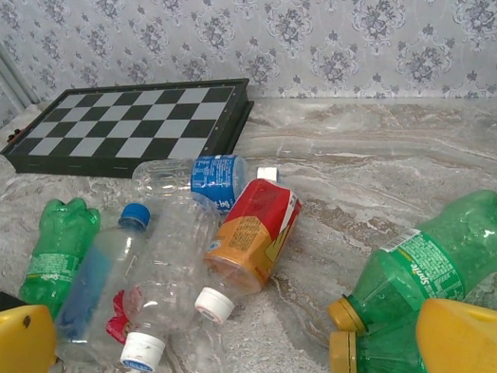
[request] From the wrist camera view, how far is the orange bottle from the fingertips? Measure in m.
[reply] Approx. 0.228 m
